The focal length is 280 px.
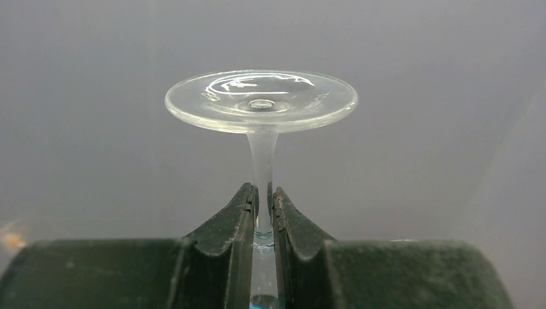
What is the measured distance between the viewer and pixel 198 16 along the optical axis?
468 millimetres

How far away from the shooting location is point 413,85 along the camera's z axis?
0.582m

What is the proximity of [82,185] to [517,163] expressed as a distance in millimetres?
964

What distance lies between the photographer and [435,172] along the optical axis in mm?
720

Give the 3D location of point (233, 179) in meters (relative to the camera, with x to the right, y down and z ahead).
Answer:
(-0.079, 0.050, 0.635)

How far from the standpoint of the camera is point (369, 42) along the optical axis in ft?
1.730

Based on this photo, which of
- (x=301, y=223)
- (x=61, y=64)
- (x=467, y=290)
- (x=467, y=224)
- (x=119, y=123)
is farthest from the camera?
(x=467, y=224)

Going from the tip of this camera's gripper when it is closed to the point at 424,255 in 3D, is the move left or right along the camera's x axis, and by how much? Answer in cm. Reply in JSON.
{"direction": "right", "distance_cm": 2.1}

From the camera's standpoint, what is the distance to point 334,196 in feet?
2.326

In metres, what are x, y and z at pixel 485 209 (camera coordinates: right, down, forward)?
(0.561, 0.135, 0.710)

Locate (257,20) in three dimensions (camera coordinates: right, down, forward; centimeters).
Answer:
(-1.9, -23.9, 48.6)

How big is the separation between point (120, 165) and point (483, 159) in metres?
0.878

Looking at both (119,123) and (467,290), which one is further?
(119,123)

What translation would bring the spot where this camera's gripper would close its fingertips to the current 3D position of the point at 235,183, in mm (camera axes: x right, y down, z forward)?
(-71, 44, 493)

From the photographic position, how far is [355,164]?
669 mm

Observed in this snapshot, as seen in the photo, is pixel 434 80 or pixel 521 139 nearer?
pixel 434 80

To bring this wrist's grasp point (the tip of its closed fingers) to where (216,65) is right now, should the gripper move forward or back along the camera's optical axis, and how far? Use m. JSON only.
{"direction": "forward", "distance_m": 0.364}

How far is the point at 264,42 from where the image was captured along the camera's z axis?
19.86 inches

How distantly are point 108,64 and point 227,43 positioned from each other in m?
0.209

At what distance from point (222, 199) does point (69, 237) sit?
350mm

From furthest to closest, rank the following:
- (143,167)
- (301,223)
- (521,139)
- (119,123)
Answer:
(521,139) → (143,167) → (119,123) → (301,223)

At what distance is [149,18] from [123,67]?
0.319 feet

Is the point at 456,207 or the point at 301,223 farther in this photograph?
the point at 456,207

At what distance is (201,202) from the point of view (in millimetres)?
647

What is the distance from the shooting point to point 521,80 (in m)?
0.614

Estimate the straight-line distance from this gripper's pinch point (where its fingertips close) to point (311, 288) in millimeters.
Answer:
116

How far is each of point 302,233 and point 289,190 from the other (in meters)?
0.595
